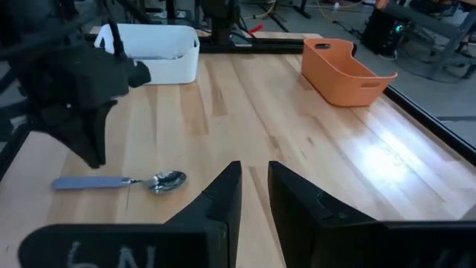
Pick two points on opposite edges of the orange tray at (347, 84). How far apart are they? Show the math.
Actual size ≈ 19.8 cm
Edge pixels: (304, 47), (376, 97)
Size in the image = √((376 - 304)² + (97 - 47)²) = 88 px
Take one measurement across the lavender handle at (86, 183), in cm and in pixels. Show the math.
Actual size ≈ 9.2 cm
Edge pixels: (52, 183), (128, 183)
Size in the image = 128 - 52 = 76 px
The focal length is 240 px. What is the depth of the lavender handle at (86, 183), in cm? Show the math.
Depth = focal length · actual size / size in the image = 240 · 9.2 / 76 = 29.1 cm
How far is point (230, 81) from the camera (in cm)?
55.8
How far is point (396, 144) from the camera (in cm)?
44.6
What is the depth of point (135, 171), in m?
0.33
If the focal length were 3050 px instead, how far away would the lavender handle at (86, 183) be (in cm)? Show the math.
Depth = focal length · actual size / size in the image = 3050 · 9.2 / 76 = 369.2 cm
